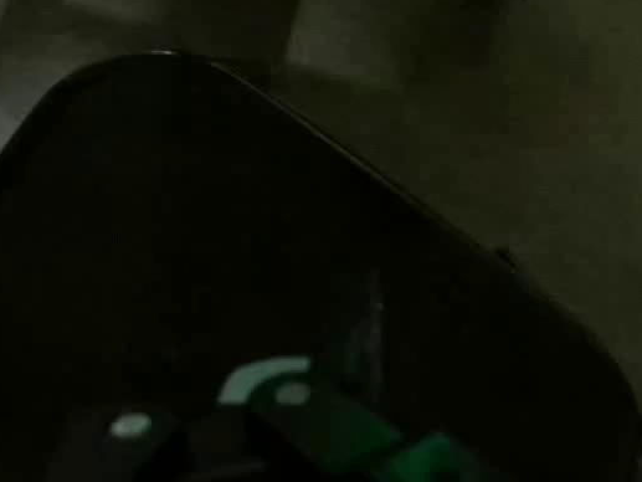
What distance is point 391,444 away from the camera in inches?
3.94

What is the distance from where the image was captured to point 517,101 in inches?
49.95

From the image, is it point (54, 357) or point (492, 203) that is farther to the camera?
point (492, 203)

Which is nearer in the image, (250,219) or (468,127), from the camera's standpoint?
(250,219)

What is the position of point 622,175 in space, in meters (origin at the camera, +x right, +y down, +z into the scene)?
(0.438, -0.094, 1.279)

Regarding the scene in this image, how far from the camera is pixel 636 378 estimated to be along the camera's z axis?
4.301ft

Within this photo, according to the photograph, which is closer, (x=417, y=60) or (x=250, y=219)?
(x=250, y=219)

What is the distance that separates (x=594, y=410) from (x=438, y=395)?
0.090m

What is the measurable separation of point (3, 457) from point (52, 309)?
85mm

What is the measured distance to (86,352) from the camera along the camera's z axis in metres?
0.526

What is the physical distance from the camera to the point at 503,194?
128.1 cm

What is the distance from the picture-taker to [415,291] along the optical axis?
1.688ft

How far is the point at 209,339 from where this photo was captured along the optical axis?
523 millimetres

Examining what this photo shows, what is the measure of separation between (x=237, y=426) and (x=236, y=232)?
399mm

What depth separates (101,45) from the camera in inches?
50.06

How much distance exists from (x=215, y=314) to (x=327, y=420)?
41.3 cm

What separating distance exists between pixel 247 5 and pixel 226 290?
0.824 meters

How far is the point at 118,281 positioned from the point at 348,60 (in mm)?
808

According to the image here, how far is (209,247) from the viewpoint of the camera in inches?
20.34

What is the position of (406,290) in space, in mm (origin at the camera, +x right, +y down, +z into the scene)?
(49, 28, 515)

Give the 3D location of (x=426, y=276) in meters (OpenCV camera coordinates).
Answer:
(0.060, 0.020, 0.513)
